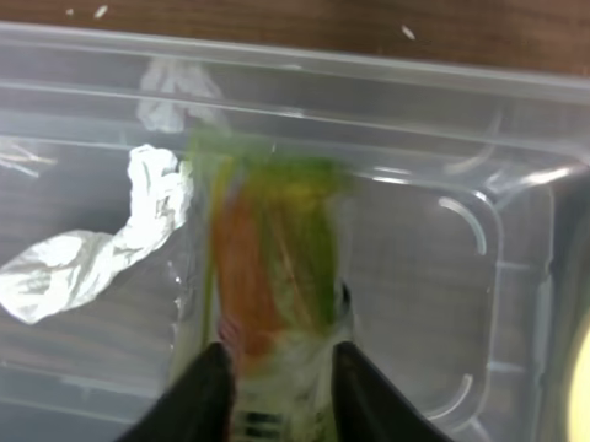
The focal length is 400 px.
At what distance from the camera does the point at 145,197 appear in cm?
Answer:
17.7 cm
camera to the point at 334,46 distance pls
In cm, please.
Answer:
19.8 cm
Where along the depth axis is the point at 530,92, counting from the camera in cm?
Answer:
19.2 cm
Work out how far the point at 530,92 is from the point at 423,22. In cm, please.
Answer:
6.1 cm
What's the straight distance from the point at 509,90 over to the point at 200,203 in cm?
Answer:
15.6 cm
Can you tell how far the point at 423,22 is from the camera in cm?
Answer:
19.7 cm
Roughly how far is the point at 334,116 from the point at 145,197 in the actual scene in cm?
Answer:
9.6 cm
